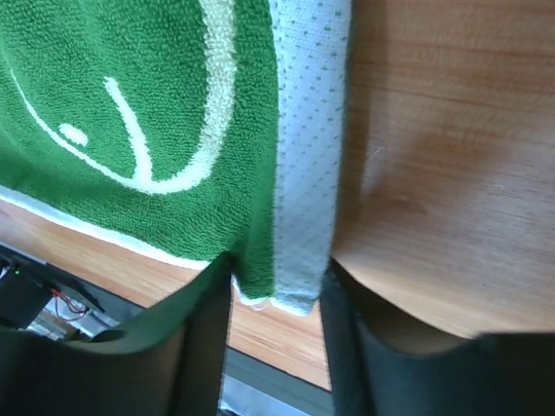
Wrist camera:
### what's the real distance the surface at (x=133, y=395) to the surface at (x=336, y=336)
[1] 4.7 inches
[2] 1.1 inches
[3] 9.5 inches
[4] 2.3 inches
[4]

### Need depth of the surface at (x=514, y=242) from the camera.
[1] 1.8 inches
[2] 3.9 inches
[2]

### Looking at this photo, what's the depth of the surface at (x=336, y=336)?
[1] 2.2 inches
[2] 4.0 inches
[2]

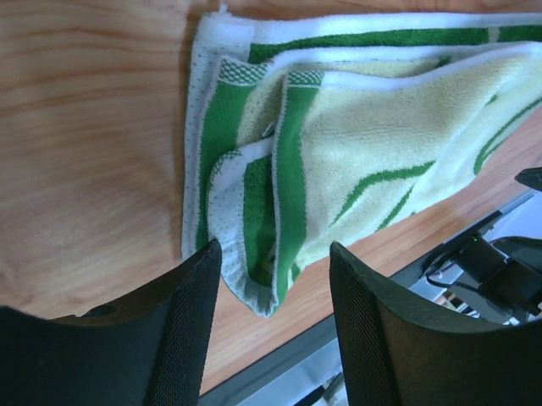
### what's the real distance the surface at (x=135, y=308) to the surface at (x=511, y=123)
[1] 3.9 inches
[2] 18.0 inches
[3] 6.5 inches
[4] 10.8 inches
[4]

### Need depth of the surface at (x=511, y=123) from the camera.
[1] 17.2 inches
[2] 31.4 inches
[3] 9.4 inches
[3]

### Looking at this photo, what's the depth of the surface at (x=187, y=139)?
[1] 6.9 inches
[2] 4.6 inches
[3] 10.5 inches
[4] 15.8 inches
[2]

